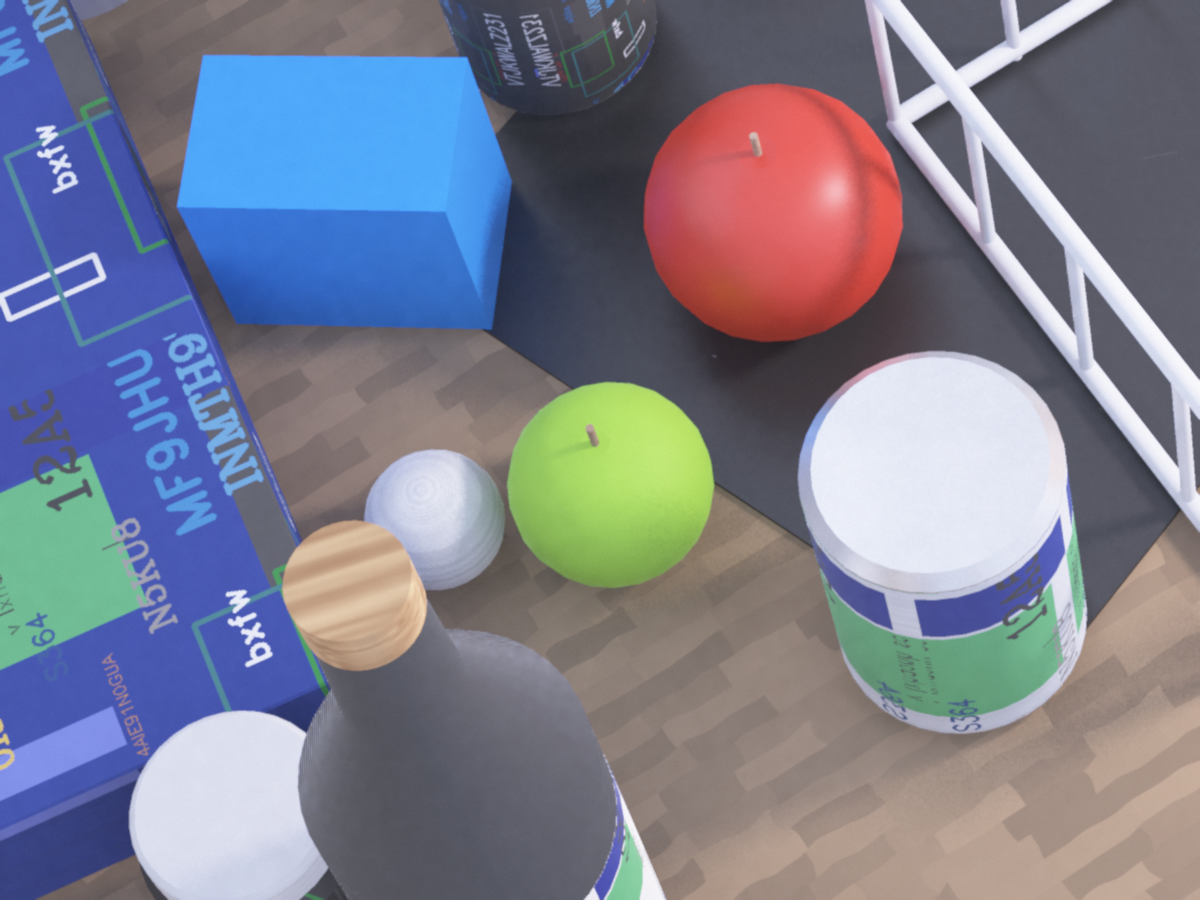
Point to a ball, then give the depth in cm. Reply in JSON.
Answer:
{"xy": [440, 515], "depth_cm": 123.5}

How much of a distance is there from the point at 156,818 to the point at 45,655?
0.097m

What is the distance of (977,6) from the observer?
1.329m

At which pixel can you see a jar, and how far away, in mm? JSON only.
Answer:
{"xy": [227, 815], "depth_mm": 1140}

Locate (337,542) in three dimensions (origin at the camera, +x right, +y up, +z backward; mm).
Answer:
(-60, -21, -942)

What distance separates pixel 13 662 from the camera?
1.222 metres

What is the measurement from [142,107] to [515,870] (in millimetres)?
429

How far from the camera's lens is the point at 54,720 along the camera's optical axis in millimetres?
1211

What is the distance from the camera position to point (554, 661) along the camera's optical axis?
1253 millimetres

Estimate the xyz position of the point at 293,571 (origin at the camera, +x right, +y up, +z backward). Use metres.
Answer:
(-0.070, -0.028, -0.941)

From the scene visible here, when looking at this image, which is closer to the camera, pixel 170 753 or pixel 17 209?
pixel 170 753

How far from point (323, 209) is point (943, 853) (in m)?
0.267

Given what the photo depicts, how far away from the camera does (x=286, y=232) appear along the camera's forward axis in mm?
1261

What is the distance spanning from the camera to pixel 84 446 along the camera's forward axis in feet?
4.101

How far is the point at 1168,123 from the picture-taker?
129.9 centimetres

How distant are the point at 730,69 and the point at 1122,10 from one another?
127 mm

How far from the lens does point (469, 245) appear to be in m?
1.271

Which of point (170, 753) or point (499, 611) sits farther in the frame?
point (499, 611)
